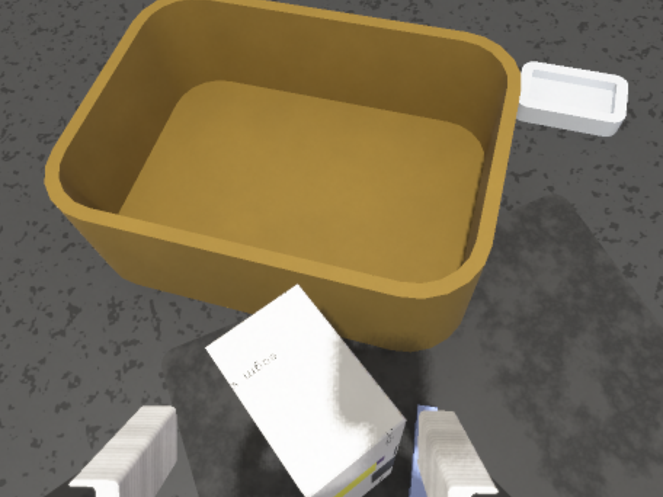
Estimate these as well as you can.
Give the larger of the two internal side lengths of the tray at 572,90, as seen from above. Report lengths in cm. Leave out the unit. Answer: 6.3
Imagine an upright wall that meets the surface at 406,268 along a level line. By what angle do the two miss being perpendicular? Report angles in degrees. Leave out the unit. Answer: 0
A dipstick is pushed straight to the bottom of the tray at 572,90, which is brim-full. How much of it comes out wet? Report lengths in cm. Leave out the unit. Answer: 0.8
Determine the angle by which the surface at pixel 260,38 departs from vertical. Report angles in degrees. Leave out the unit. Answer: 0
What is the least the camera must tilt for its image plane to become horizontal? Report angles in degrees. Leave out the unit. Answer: 28
